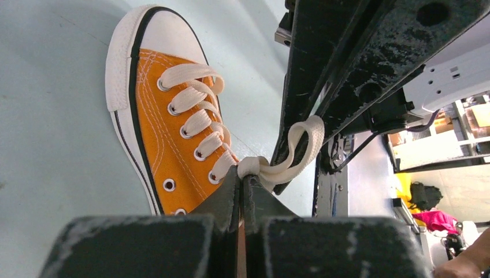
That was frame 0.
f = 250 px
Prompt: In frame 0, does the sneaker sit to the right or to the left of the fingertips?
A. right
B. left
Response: B. left

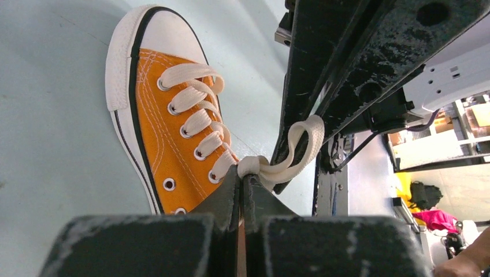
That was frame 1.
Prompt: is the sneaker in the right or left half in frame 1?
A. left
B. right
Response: A. left

